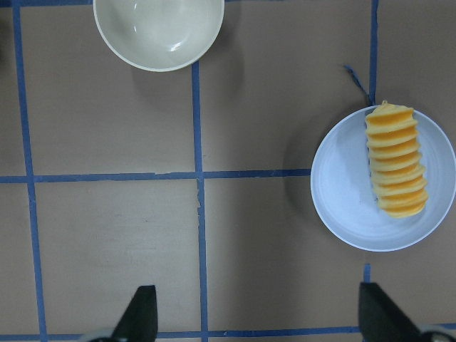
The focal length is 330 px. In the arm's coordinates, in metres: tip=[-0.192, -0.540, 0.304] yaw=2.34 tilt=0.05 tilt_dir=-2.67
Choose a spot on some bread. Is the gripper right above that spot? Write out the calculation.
Bread: at (395, 161)
Where the gripper would land: (237, 199)
Gap right in the picture ≈ 0.199 m
Gap up in the picture ≈ 0.052 m
Picture right, in the arm's axes = (cos(yaw), sin(yaw)) = (cos(2.34), sin(2.34)) = (-0.696, 0.718)
Picture up, in the arm's axes = (-sin(yaw), cos(yaw)) = (-0.718, -0.696)
Move = gap right × picture right + gap up × picture up = 0.199 × (-0.696, 0.718) + 0.052 × (-0.718, -0.696) = (-0.176, 0.107) m
New position = tip + move = (-0.192, -0.540) + (-0.176, 0.107) = (-0.368, -0.433) m
Length of the move = √((-0.176)² + 0.107²) = 0.206 m
Lined up (within 0.02 m)? 0.206 ≥ 0.02, so no
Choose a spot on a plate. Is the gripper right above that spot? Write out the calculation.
Plate: at (342, 192)
Where the gripper would land: (237, 199)
Gap right in the picture ≈ 0.150 m
Gap up in the picture ≈ 0.007 m
Picture right, in the arm's axes = (cos(yaw), sin(yaw)) = (cos(2.34), sin(2.34)) = (-0.696, 0.718)
Picture up, in the arm's axes = (-sin(yaw), cos(yaw)) = (-0.718, -0.696)
Move = gap right × picture right + gap up × picture up = 0.150 × (-0.696, 0.718) + 0.007 × (-0.718, -0.696) = (-0.109, 0.103) m
New position = tip + move = (-0.192, -0.540) + (-0.109, 0.103) = (-0.301, -0.437) m
Length of the move = √((-0.109)² + 0.103²) = 0.150 m
Lined up (within 0.02 m)? 0.150 ≥ 0.02, so no
